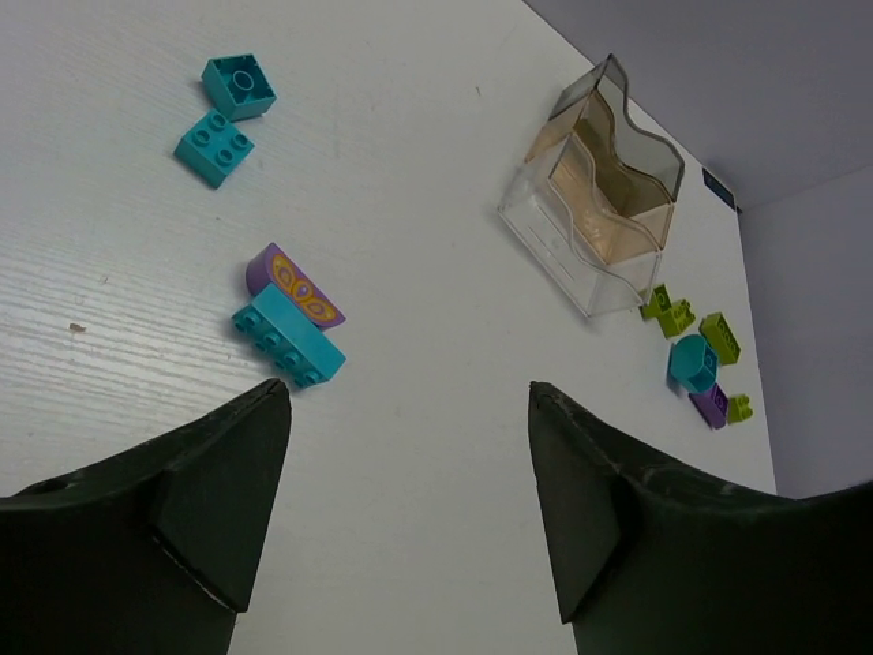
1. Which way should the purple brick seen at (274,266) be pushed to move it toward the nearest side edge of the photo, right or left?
left
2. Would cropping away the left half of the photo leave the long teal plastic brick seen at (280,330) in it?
no
